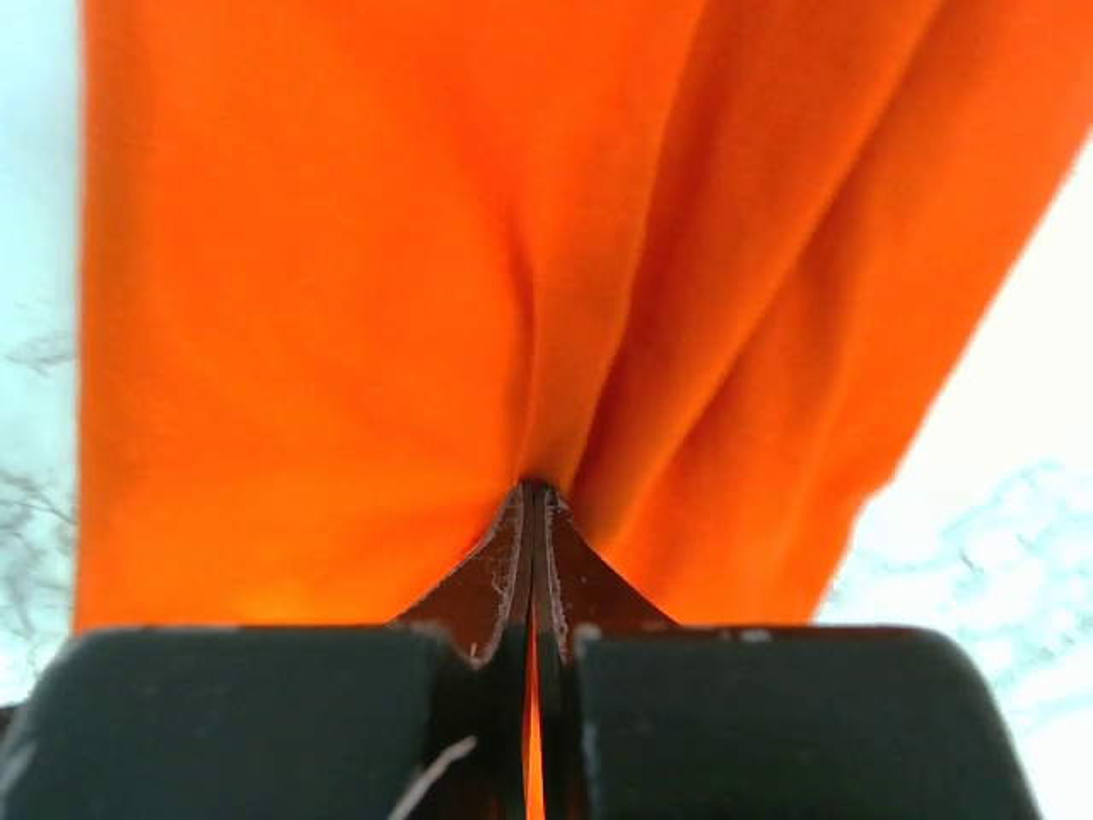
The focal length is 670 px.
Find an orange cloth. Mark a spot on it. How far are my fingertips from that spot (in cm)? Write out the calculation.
Where the fingertips would meet: at (534, 504), depth ~ 14.9 cm
Orange cloth: at (666, 260), depth ~ 13.7 cm
Ahead = object depth - fingertip depth = 13.7 - 14.9 = -1.2 cm
Right of the fingertips ~ 2.7 cm
Down from the fingertips ~ -5.2 cm
Total distance = sqrt(ahead**2 + right**2 + down**2) = sqrt((-1.2)**2 + 2.7**2 + (-5.2)**2) = 6.0 cm
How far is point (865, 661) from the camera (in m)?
0.033
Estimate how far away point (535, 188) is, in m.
0.131
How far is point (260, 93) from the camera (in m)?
0.120
